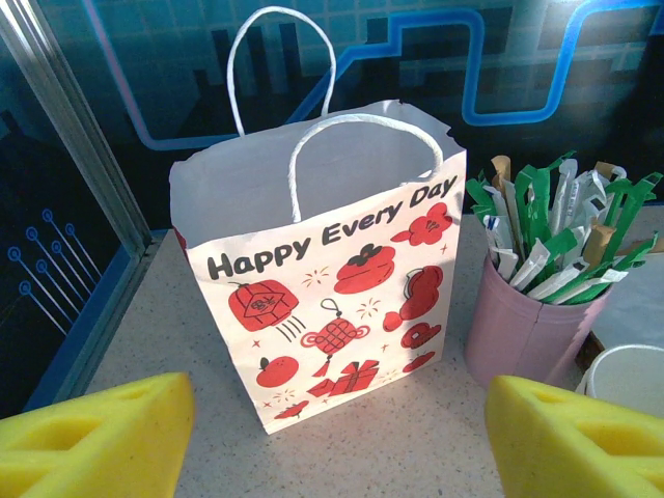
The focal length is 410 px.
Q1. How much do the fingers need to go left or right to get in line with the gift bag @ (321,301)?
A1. 1.4 centimeters to the left

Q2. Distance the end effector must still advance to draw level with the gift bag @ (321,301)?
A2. 20.0 centimeters

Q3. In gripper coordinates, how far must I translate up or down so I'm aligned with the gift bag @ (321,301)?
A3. 11.1 centimeters down

